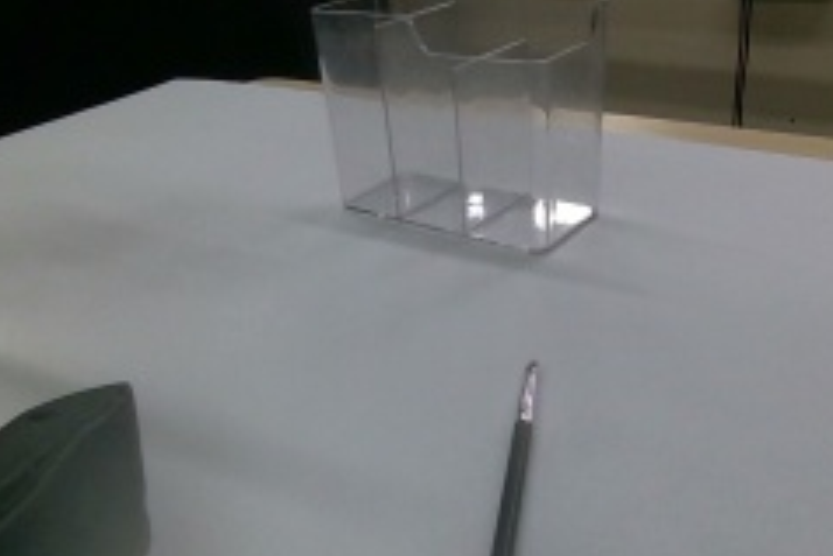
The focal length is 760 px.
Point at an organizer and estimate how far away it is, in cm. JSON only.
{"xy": [463, 71], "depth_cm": 31.6}
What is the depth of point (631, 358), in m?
0.271
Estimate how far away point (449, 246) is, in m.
0.358
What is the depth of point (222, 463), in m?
0.242
